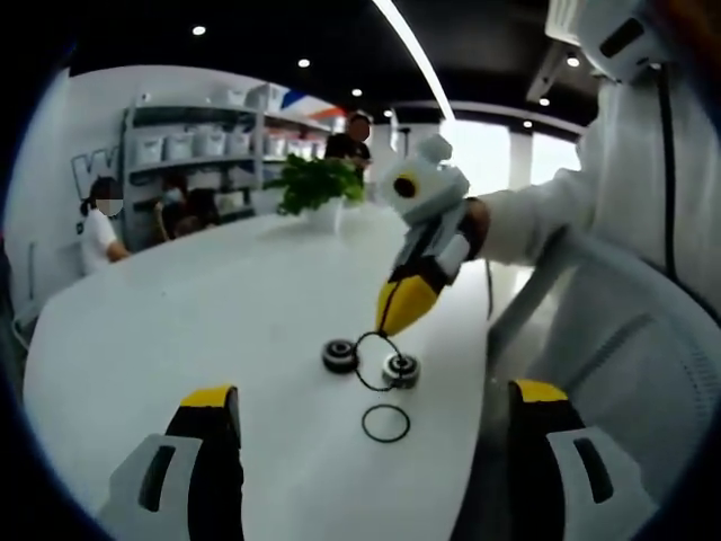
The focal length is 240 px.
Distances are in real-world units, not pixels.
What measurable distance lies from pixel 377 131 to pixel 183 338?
5497mm

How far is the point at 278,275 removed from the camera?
1.608ft

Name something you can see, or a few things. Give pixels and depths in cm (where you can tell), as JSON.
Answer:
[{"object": "potted plant", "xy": [317, 182], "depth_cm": 77.6}, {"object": "held ring", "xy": [372, 363]}, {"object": "loose ring", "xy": [385, 424]}, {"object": "bare wheel", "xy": [400, 370], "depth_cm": 23.0}, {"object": "black-rimmed wheel", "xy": [340, 355], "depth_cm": 24.8}]

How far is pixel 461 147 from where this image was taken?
166.51 inches

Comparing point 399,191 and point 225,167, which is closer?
point 399,191

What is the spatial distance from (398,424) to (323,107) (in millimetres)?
4368

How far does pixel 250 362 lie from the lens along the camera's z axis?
0.814 feet

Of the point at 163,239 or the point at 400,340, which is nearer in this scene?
the point at 400,340

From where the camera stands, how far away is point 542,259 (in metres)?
0.271

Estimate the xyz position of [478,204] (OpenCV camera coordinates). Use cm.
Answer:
(11.5, -7.5, 22.4)

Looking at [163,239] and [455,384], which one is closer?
[455,384]

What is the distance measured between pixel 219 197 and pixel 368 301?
2.347 metres

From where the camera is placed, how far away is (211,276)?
1.546ft

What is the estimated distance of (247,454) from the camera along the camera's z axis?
0.141 meters

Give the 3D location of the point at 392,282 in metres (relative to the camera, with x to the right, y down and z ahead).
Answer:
(0.021, 0.005, 0.211)

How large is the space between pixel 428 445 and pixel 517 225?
0.255 metres

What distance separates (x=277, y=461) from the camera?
0.141 m

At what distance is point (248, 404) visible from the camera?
19.2 cm
